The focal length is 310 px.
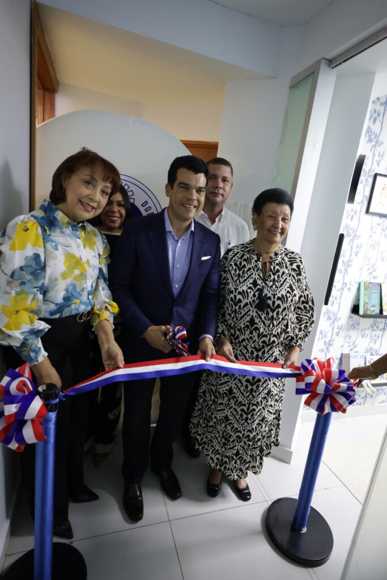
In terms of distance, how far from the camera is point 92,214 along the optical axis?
1.28 metres

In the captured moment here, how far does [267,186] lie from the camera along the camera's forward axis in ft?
7.45

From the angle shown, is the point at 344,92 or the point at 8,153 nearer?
the point at 8,153

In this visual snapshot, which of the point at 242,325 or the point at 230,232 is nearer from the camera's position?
the point at 242,325

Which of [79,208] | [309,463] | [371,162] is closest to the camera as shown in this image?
[79,208]

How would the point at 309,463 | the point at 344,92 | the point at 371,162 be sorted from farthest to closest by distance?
the point at 371,162, the point at 344,92, the point at 309,463

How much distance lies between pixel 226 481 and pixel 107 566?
819 mm

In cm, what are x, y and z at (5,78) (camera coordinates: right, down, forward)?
(-74, -83, 123)

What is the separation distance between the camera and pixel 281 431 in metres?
2.22

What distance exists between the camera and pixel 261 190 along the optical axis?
90.7 inches

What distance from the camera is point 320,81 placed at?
1.83 metres

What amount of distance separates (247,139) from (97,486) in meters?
2.54

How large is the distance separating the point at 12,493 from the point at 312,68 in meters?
2.84

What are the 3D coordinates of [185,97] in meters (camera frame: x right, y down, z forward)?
(-0.07, -1.77, 2.89)

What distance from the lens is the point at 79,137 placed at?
1909 mm

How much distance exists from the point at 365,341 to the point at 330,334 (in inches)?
16.0

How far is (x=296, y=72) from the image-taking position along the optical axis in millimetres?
2076

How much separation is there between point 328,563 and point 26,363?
1724mm

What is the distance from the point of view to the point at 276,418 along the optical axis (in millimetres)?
1783

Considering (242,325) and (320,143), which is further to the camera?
(320,143)

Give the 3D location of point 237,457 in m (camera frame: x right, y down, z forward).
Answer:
(0.24, 0.93, 1.74)

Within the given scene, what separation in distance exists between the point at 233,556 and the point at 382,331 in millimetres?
2211

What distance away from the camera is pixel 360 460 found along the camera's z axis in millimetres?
2363
